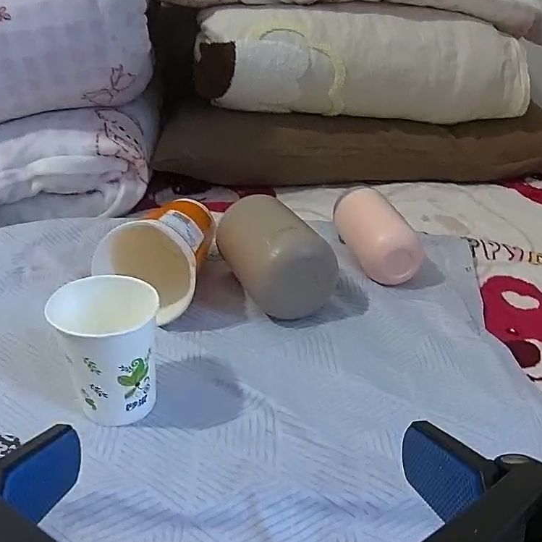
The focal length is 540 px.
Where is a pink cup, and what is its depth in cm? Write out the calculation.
Location: (378, 236)
Edges: (353, 255), (404, 218)
Size in pixels = sqrt((404 - 353)^2 + (255 - 218)^2) = 63 px
Physical size ≈ 5.8 cm
Depth = focal length * physical size / size in pixels = 540 * 5.8 / 63 = 49.7 cm
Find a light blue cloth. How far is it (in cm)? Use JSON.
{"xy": [273, 407], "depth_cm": 35.5}
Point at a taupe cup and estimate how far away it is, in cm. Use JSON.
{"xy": [281, 262], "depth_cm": 40.6}
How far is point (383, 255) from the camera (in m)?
0.459
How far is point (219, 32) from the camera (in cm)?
62.1
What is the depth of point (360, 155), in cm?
70.7
